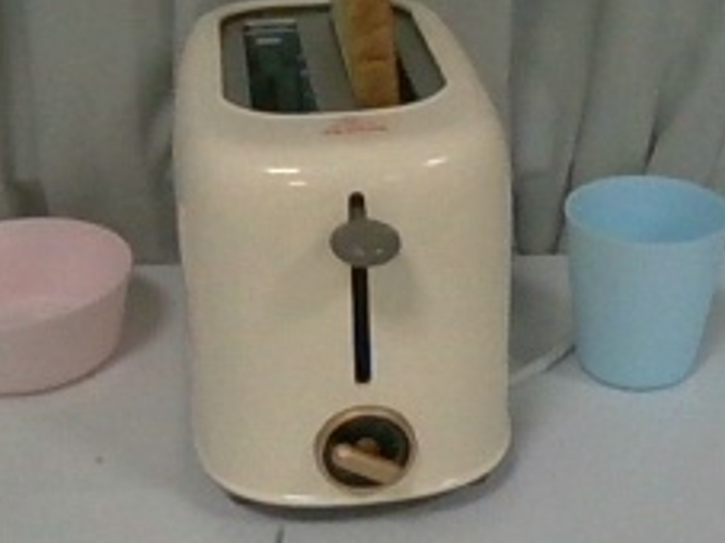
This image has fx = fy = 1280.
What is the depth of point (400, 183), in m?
0.46
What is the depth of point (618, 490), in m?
0.54
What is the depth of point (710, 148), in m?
0.68
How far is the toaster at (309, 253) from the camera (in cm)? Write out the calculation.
Physical span ≈ 12.5 cm
Opposite edges: (183, 262), (508, 239)
Span in the image = sqrt((508 - 183)^2 + (262 - 239)^2) = 326 px
Distance from the camera = focal length * physical span / span in the image = 1280 * 12.5 / 326 = 49.1 cm
